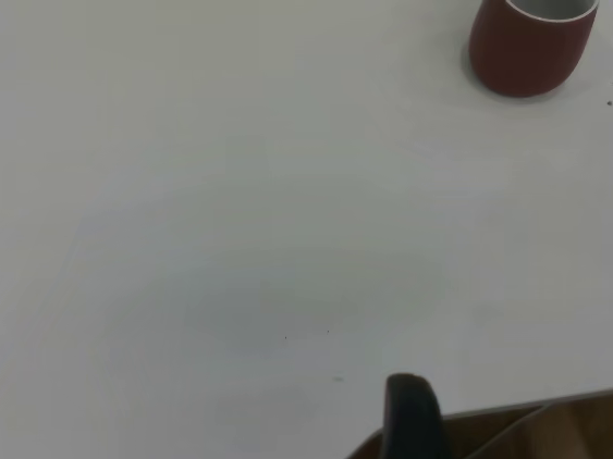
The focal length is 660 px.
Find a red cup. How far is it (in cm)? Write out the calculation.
Pixel: (526, 42)
Edges: (468, 48), (584, 48)
Size in the image = 584 − 468 = 116 px
Real size ≈ 9.0 cm
Distance = focal length × real size ÷ size in the image = 660 × 9.0 ÷ 116 = 51.2 cm
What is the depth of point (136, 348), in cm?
47.0
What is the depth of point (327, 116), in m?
0.559
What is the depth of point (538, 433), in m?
1.236
